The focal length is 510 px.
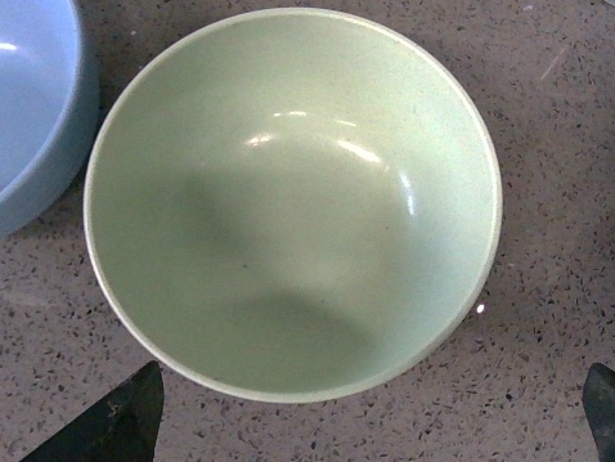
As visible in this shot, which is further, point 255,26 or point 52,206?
point 52,206

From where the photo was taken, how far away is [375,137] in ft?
0.705

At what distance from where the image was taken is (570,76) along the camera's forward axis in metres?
0.238

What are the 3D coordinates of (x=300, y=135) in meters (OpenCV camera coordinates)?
(-0.003, -0.041, 0.222)

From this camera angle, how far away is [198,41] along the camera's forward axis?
18.2cm

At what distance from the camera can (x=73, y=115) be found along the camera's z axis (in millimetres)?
178

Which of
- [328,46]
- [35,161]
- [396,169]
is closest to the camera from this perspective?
[35,161]

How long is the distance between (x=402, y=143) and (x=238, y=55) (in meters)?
0.070

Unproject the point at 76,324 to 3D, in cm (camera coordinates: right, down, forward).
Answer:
(-9.5, 3.9, 21.1)

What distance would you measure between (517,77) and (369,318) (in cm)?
13.3

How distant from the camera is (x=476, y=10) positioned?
0.248 metres

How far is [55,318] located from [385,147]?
0.505 ft

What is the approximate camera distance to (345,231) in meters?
0.219

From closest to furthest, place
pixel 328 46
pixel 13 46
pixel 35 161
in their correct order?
pixel 35 161 → pixel 328 46 → pixel 13 46

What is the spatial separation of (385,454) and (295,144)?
13.3 centimetres

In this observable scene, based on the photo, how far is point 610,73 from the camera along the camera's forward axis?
23.7 cm

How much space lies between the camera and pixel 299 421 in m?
0.199

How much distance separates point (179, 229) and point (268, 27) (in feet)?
0.276

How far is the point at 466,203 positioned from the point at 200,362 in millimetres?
103

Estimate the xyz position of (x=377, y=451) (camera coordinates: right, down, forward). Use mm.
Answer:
(27, 86, 195)

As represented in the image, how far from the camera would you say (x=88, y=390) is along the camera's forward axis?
20.4cm

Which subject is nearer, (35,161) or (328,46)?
(35,161)

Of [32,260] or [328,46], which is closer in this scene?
[328,46]
